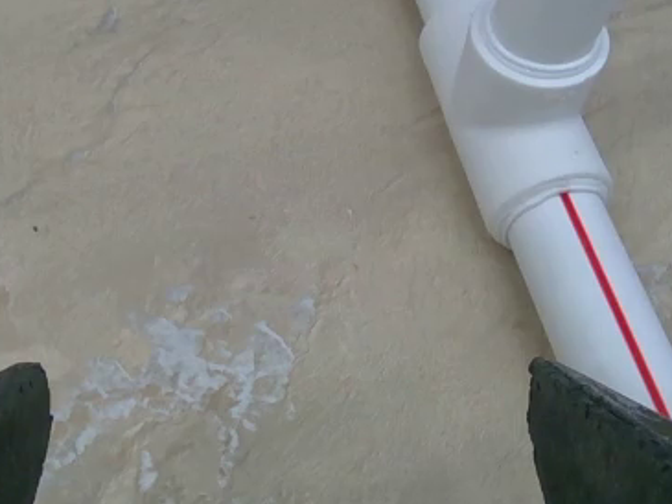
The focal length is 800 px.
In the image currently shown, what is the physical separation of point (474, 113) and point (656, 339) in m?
0.071

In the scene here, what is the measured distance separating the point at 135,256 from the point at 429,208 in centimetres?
8.2

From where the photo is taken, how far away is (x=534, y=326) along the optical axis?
211mm

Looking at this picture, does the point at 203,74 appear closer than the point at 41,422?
No

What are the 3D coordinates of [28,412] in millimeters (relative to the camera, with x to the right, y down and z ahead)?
(-52, 27, 132)

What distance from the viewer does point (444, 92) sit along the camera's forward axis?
0.734 ft

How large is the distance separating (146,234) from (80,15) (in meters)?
0.085

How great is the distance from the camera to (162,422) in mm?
191

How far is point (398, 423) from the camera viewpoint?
0.196 m

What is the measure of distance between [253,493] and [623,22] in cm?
19.3

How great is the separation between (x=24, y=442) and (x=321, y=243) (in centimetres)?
10.5

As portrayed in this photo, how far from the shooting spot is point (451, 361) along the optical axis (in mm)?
204

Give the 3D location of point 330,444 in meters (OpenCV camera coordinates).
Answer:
(-0.002, 0.046, 0.192)

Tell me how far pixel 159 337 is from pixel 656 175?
0.492 ft

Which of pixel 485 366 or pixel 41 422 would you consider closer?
pixel 41 422

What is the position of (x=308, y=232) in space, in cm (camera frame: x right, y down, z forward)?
(-0.8, -0.5, 21.9)

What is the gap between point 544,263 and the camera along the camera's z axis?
0.196 meters

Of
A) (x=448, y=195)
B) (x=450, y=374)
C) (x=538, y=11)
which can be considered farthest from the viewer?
(x=448, y=195)

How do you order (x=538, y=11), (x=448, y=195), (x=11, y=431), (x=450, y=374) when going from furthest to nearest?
(x=448, y=195)
(x=450, y=374)
(x=538, y=11)
(x=11, y=431)

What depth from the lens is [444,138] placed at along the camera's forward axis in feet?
0.781

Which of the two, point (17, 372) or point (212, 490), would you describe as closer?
point (17, 372)

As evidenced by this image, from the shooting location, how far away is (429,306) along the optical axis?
0.694 ft

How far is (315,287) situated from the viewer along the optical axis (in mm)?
211
